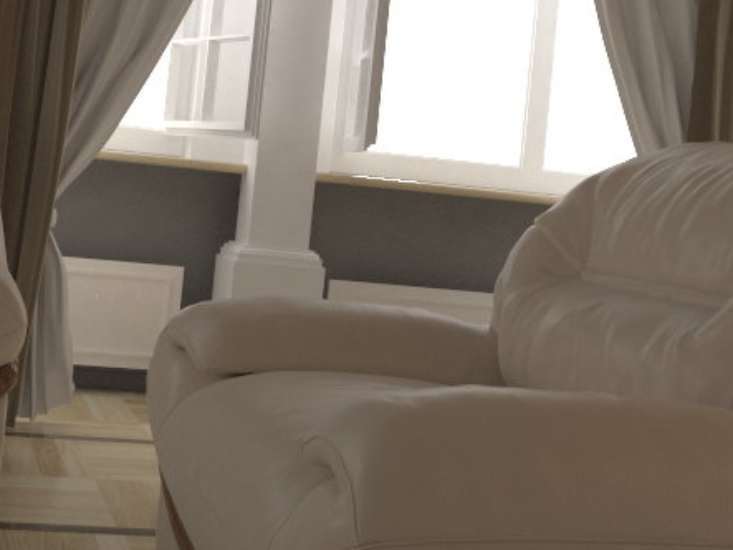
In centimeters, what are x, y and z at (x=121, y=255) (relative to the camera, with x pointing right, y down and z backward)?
(-83, -6, -494)

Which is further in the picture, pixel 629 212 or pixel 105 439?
pixel 105 439

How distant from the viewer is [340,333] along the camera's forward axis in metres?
2.40

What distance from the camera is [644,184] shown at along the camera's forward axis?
7.69 ft

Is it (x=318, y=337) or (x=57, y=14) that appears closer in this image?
(x=318, y=337)

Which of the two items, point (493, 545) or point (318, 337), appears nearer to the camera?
point (493, 545)

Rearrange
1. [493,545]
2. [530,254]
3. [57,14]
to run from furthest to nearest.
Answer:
1. [57,14]
2. [530,254]
3. [493,545]

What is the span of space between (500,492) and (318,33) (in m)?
3.41

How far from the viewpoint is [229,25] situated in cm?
498

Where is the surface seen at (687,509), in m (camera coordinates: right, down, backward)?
(0.31, 0.23, -1.50)

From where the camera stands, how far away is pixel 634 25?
4664mm

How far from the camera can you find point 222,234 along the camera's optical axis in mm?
5036

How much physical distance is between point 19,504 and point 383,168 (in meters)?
2.40

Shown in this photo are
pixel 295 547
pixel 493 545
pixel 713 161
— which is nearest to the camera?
pixel 493 545

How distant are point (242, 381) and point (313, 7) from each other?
2.67 meters

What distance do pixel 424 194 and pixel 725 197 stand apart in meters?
3.17

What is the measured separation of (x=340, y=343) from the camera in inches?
94.2

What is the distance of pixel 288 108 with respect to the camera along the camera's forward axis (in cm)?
469

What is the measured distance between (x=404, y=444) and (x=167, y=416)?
979mm

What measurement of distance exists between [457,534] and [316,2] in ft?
11.4

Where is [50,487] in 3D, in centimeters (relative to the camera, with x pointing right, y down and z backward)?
(-73, 49, -342)

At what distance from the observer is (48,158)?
4.03m

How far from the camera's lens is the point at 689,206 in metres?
2.15
